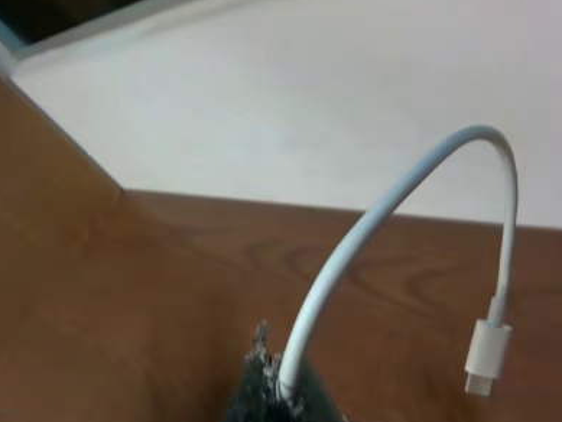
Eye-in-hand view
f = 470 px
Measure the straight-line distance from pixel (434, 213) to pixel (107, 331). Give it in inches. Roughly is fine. around 24 inches
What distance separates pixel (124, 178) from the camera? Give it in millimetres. around 1115 millimetres
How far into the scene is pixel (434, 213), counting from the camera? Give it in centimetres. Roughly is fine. around 65 centimetres
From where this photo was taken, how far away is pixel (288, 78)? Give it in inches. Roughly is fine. around 22 inches
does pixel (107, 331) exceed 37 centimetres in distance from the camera yes
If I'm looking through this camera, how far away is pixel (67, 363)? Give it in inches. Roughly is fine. around 33 inches
